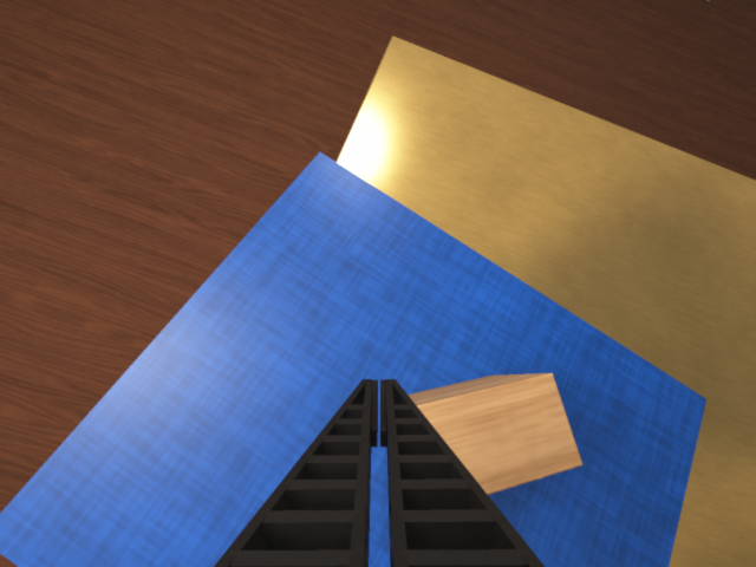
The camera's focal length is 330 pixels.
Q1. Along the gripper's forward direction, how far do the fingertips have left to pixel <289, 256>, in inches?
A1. Around 7.7 in

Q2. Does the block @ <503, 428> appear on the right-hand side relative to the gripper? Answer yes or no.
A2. Yes

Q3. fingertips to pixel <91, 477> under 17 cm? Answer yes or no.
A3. No

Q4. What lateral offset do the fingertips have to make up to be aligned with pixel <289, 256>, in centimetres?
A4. 8.2 cm to the left

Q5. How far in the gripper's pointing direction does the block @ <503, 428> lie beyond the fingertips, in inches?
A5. Around 2.6 in

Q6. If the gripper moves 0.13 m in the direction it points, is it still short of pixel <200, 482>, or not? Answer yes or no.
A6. No

